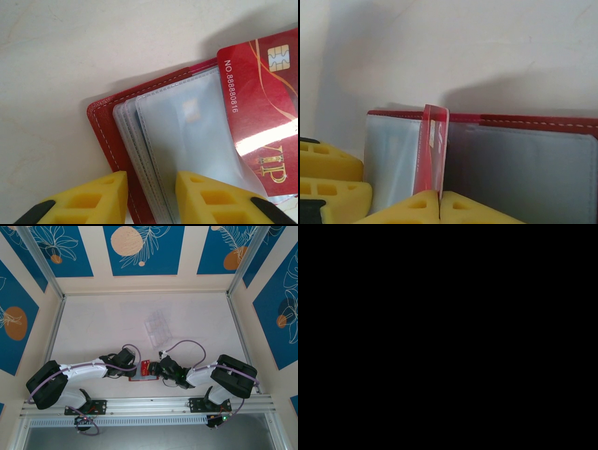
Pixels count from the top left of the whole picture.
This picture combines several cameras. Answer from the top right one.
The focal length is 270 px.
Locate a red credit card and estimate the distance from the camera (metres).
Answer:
[432, 141], 0.111 metres

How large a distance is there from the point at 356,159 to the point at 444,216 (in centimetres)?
12.1

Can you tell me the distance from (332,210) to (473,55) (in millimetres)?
100

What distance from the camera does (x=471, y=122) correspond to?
0.122m

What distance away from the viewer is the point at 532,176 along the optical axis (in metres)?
0.099

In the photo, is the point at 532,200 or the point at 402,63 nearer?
the point at 532,200

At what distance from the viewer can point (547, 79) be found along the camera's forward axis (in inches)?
4.00

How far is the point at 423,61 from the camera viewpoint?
156mm

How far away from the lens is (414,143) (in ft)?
0.439

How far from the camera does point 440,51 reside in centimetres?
14.7

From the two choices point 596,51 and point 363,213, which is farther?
point 363,213

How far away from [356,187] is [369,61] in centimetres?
10.0

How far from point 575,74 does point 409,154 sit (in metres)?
0.084

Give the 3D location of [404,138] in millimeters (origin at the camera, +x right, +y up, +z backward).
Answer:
(-23, -14, -140)

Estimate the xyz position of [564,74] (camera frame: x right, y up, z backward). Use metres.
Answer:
(0.041, 0.013, -0.098)

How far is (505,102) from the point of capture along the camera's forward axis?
114 mm

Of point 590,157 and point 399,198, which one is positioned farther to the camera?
point 399,198

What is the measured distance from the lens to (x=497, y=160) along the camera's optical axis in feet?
0.360
